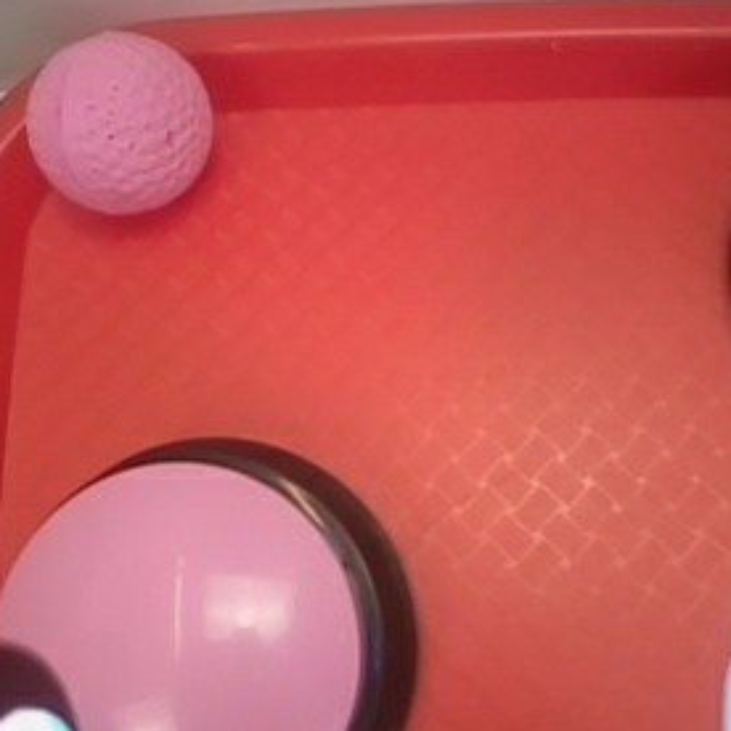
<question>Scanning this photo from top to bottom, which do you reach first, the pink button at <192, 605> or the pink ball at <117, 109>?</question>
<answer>The pink ball</answer>
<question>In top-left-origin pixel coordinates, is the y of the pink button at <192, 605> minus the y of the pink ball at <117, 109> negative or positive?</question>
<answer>Positive</answer>
